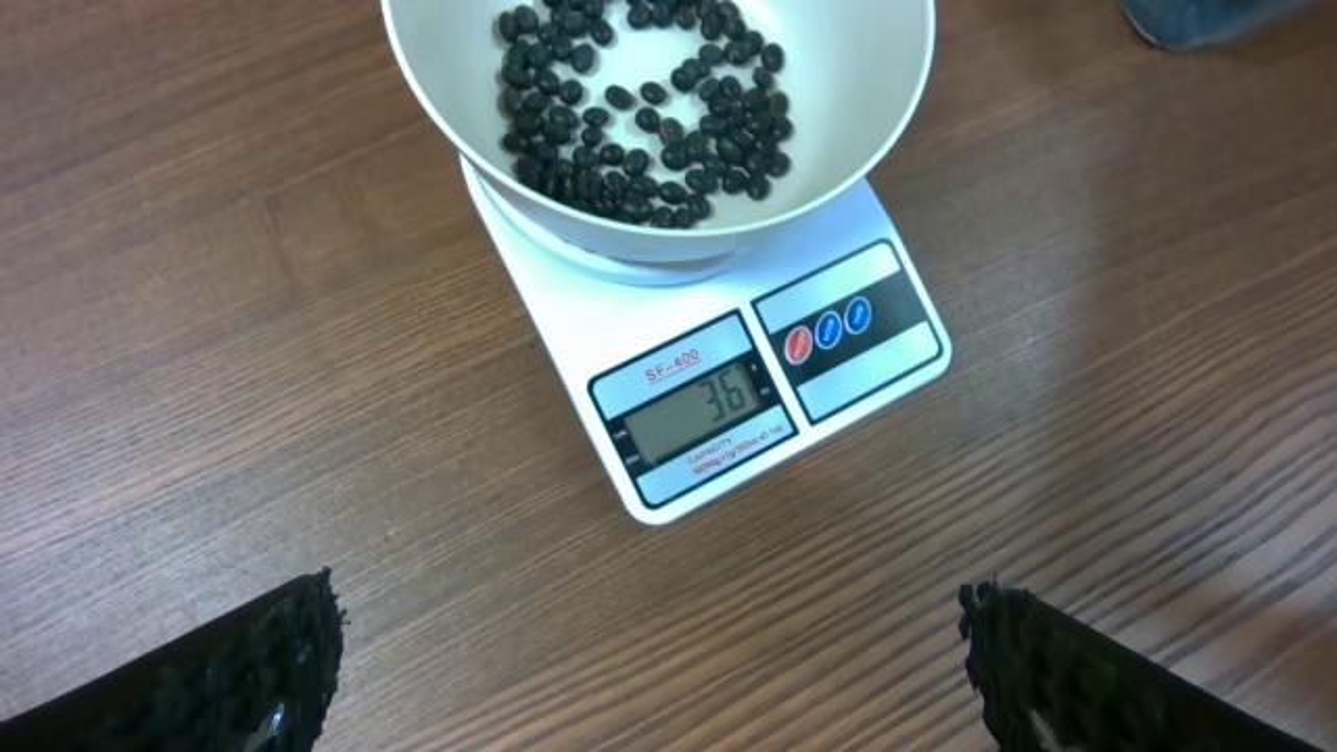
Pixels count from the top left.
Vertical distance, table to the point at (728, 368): 0.021 meters
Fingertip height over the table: 0.177 meters
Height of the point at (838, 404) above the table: 0.017 meters
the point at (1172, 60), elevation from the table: 0.000 meters
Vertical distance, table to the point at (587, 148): 0.044 meters
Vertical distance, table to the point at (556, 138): 0.045 meters
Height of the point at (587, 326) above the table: 0.023 meters
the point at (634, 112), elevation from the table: 0.040 meters
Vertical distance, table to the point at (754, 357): 0.021 meters
